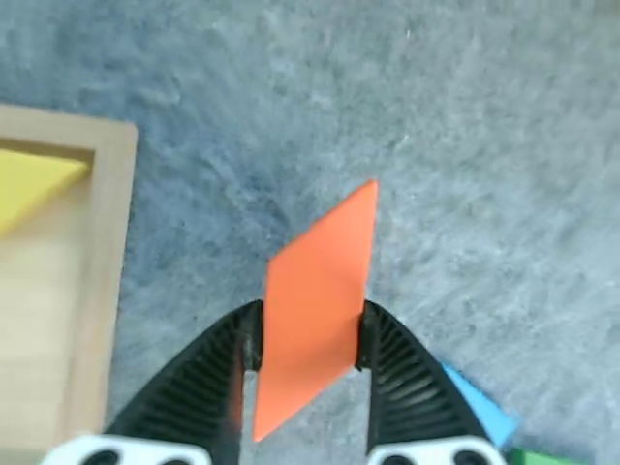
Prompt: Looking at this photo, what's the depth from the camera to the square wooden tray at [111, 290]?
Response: 5 in

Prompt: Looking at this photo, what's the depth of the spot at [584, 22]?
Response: 7 in

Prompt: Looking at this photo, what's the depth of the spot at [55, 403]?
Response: 5 in

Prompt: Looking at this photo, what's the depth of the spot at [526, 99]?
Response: 6 in

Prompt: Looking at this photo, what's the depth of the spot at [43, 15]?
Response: 6 in

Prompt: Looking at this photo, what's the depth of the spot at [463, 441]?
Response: 3 in

